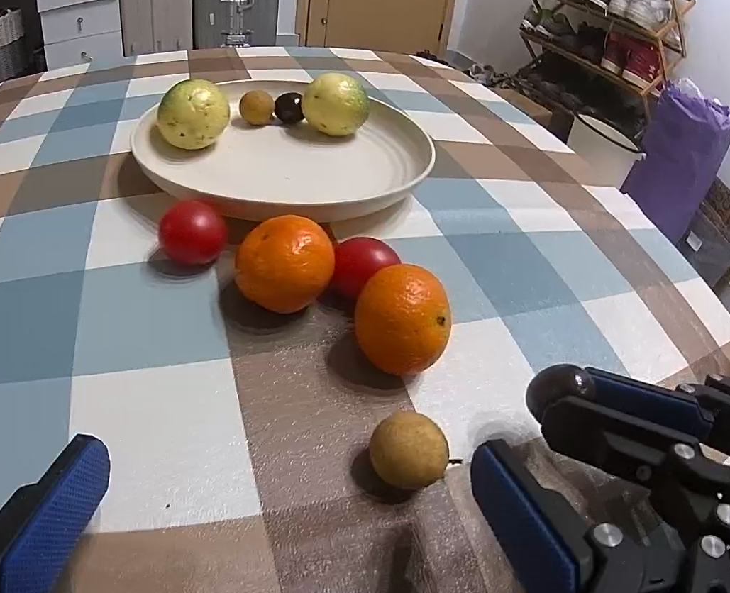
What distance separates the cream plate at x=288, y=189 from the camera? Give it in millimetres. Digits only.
253

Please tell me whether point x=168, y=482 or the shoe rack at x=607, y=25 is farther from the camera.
shoe rack at x=607, y=25

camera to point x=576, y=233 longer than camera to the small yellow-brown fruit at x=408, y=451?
yep

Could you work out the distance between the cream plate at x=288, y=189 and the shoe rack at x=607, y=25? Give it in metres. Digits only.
1.706

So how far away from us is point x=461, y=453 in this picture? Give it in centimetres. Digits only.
15.6

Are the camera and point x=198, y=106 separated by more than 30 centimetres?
nope

